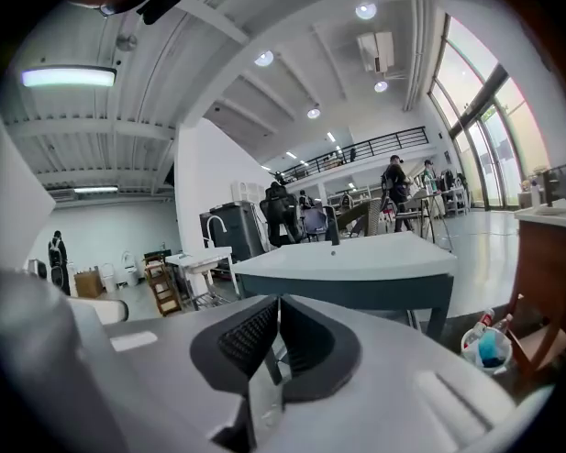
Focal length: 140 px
- Can you tell how far pixel (250, 114) is from the camera? Report lengths in metres. Number only.
= 5.22
- Can you tell how far pixel (251, 177) is from the camera? Report lengths in metres. Number only.
= 3.84
- Can you tell how far pixel (322, 286) is from the camera? Report lengths in metres. Number only.
= 0.34
- Can you tell how far pixel (350, 108) is from the camera? Report lengths in metres. Number only.
= 4.80
- Can you tell how far pixel (351, 154) is from the camera? Report lengths in metres. Number only.
= 5.58
- Can you tell how far pixel (383, 137) is from the camera? Report lengths in metres. Number only.
= 4.46
